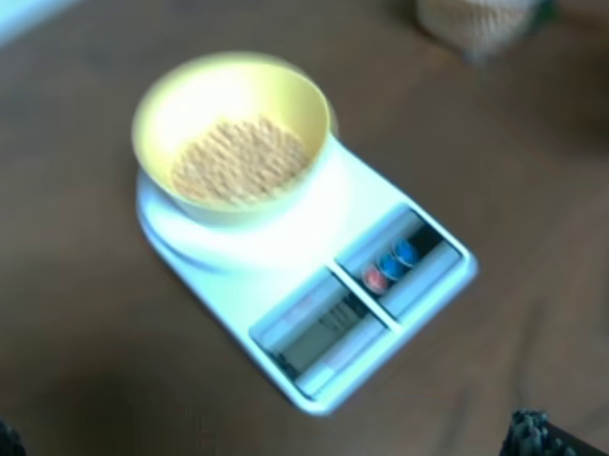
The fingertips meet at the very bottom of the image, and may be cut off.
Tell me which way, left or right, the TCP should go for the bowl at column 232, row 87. Left.
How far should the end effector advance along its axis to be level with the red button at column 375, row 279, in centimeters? 21.7 centimeters.
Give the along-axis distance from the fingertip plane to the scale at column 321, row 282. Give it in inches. 8.5 inches.
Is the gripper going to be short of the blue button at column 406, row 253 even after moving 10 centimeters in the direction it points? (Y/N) Y.
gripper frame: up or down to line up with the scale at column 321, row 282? Down.
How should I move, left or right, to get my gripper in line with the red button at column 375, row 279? Right.
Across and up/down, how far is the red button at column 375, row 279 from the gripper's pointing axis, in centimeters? 6.9 centimeters right, 7.5 centimeters down.
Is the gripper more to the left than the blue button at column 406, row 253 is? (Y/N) Y.
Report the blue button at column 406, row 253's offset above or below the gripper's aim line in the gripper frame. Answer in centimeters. 6.4 centimeters down.
